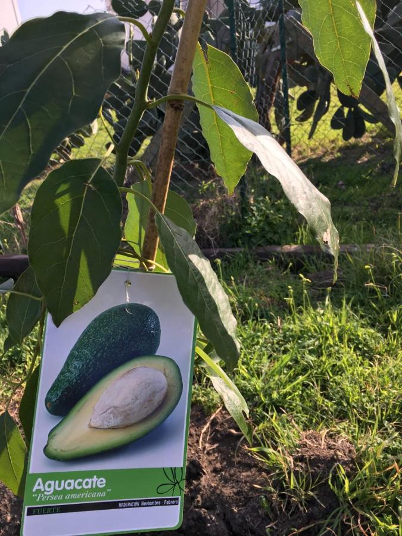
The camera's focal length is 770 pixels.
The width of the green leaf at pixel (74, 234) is 7 cm.
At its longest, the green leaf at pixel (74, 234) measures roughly 12 cm.
